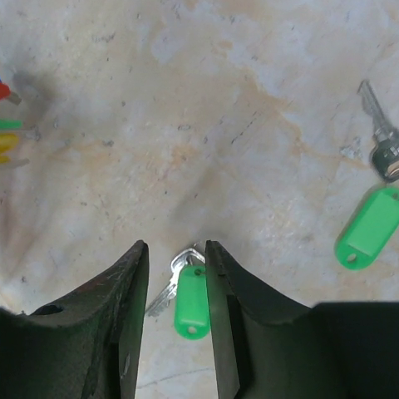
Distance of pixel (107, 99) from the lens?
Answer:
17.3 cm
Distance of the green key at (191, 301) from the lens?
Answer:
18.7 cm
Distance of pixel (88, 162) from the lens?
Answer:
18.0 cm
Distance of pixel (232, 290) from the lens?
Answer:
8.7 cm
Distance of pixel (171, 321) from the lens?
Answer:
19.6 cm
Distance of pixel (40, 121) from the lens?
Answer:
17.7 cm
